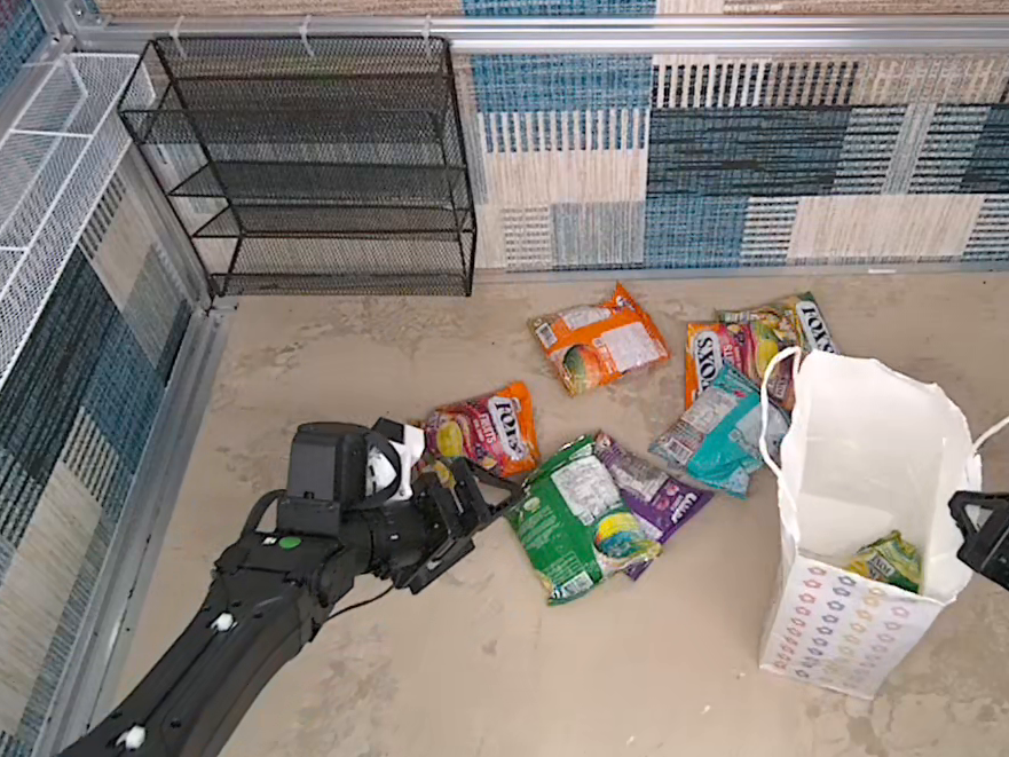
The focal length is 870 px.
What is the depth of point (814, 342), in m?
1.12
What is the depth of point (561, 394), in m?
1.10
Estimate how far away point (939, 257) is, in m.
1.28
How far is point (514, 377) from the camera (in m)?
1.15
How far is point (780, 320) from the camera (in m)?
1.12
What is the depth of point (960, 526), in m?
0.68
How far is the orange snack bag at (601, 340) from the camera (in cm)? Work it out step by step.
Physical size ≈ 14.3 cm
Edge pixels: (552, 361), (650, 319)
Size in the image = √((650 - 552)² + (361 - 319)²) = 107 px
Depth = focal length × physical size / size in the image = 870 × 14.3 / 107 = 116.3 cm
